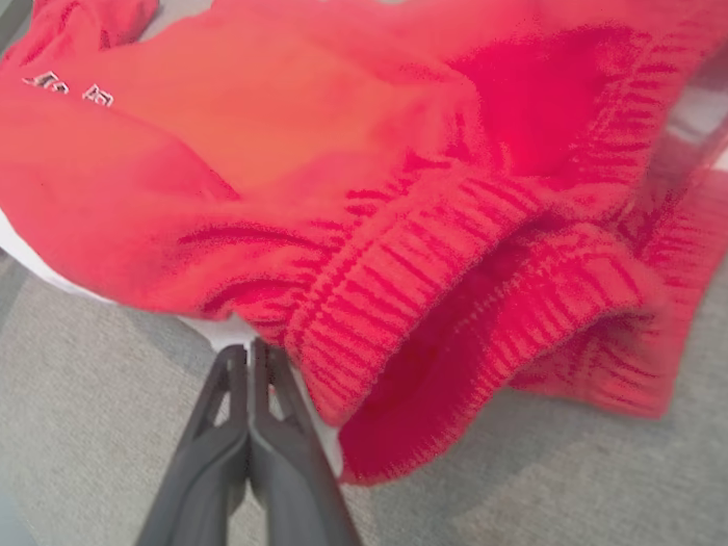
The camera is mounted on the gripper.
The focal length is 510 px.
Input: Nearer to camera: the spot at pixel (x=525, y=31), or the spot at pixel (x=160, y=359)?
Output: the spot at pixel (x=525, y=31)
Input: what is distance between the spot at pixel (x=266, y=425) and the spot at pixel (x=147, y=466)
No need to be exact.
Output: roughly 146 mm
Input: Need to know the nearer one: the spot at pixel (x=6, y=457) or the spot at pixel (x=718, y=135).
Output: the spot at pixel (x=718, y=135)
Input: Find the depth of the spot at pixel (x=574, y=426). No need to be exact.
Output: roughly 141 mm
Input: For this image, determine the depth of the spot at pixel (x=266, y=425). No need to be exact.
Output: roughly 79 mm
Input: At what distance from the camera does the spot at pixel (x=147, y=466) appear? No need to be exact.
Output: roughly 193 mm
